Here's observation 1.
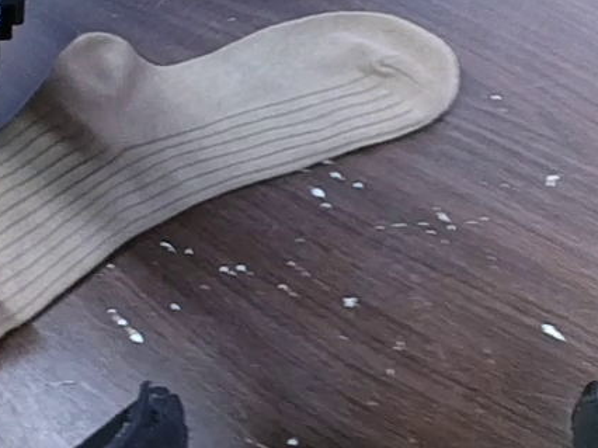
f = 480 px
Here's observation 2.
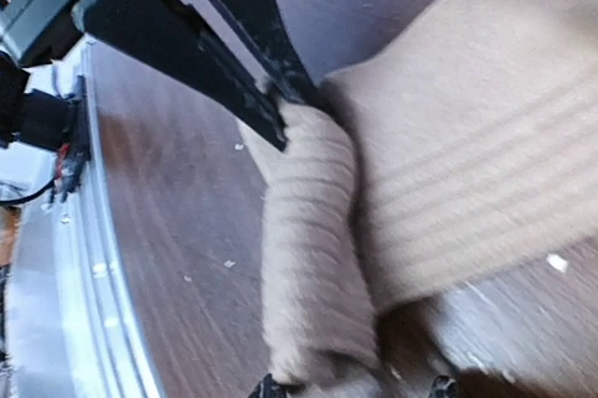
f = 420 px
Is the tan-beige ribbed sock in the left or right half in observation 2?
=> Right.
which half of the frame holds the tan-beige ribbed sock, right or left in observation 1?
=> Left.
